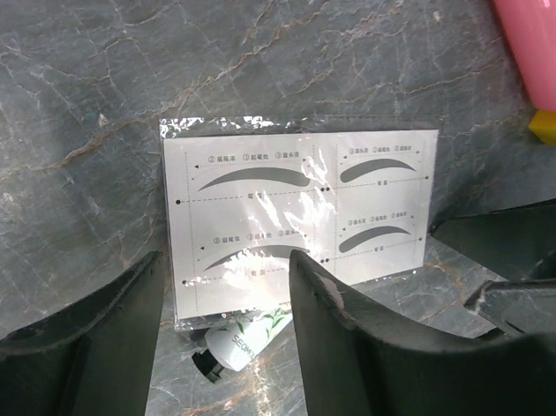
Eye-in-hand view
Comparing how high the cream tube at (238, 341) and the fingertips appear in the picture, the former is lower.
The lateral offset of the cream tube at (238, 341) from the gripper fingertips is 0.006 metres right.
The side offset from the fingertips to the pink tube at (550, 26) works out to 0.155 metres right.
